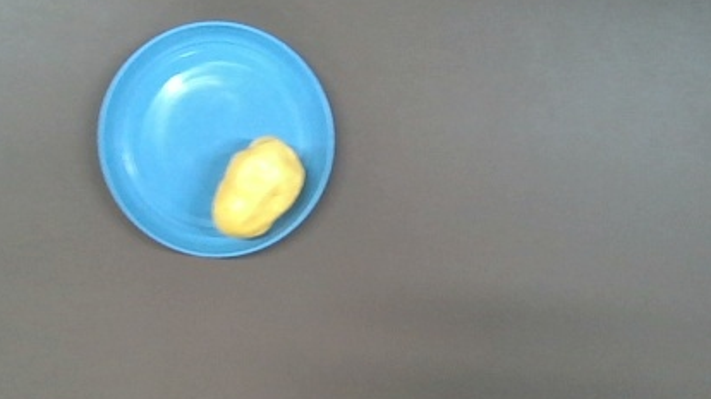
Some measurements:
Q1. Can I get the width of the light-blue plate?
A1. 200mm.

